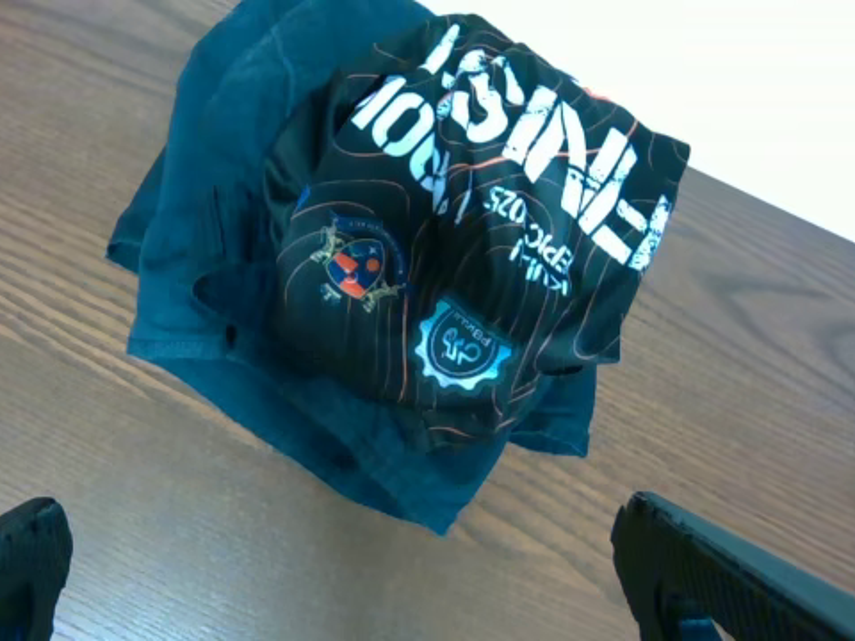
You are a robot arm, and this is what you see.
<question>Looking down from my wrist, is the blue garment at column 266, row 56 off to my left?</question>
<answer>yes</answer>
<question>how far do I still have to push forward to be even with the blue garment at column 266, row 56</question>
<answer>I'd say 11.6 in.</answer>
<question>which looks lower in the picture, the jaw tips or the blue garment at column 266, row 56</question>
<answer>The jaw tips are lower in the picture.</answer>
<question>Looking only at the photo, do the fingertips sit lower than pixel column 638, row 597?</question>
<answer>No.</answer>
